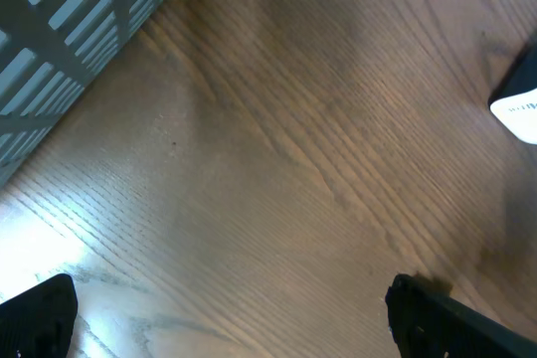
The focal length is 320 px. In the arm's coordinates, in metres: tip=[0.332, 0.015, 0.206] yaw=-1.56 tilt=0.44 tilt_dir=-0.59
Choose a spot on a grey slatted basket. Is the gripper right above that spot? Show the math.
Grey slatted basket: at (9, 56)
Going straight down, the gripper lands at: (169, 193)
Error right in the image ~ -0.067 m
Error up in the image ~ 0.074 m
Image right, in the arm's axes = (cos(yaw), sin(yaw)) = (cos(-1.56), sin(-1.56)) = (0.011, -1.000)
Image up, in the arm's axes = (-sin(yaw), cos(yaw)) = (1.000, 0.011)
Move = error right * image right + error up * image up = -0.067 * (0.011, -1.000) + 0.074 * (1.000, 0.011) = (0.073, 0.068) m
Goal = tip + move = (0.332, 0.015) + (0.073, 0.068) = (0.405, 0.083) m
Length of the move = sqrt(0.073**2 + 0.068**2) = 0.100 m
Lined up (within 0.02 m)? 0.100 >= 0.02, so no
